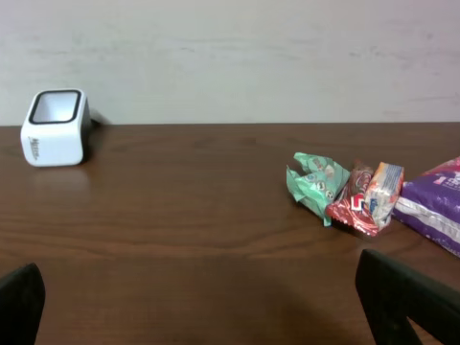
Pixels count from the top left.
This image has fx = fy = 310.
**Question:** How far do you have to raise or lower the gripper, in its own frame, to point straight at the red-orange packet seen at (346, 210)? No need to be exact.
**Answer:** The TCP, moving up or down in the gripper's own frame to center on the red-orange packet seen at (346, 210), needs to go 10 centimeters down.

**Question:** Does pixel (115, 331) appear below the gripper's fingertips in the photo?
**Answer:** Yes.

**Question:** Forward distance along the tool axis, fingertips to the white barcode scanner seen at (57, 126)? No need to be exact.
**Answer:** Measured along the approach axis, the fingertips are short of the white barcode scanner seen at (57, 126) by 36 centimeters.

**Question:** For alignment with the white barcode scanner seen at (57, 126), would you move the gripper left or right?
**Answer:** Relative to the end effector, the white barcode scanner seen at (57, 126) falls on the left.

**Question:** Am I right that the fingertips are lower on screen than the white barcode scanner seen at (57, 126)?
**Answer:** Yes.

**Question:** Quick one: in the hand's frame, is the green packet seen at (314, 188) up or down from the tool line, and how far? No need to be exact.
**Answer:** The up/down move of the end effector in its own frame that lines it up with the green packet seen at (314, 188) is 9 centimeters down.

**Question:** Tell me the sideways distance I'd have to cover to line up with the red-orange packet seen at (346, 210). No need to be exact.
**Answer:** The horizontal offset in the image from the tool tip to the red-orange packet seen at (346, 210) is 16 centimeters to the right.

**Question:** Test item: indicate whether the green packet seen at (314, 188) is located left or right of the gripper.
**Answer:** With the gripper as reference, the green packet seen at (314, 188) sits to the right.

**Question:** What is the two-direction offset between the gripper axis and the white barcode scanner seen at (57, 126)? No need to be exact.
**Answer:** The alignment correction needed for the white barcode scanner seen at (57, 126) in the gripper's frame is 20 centimeters to the left and 6 centimeters down.

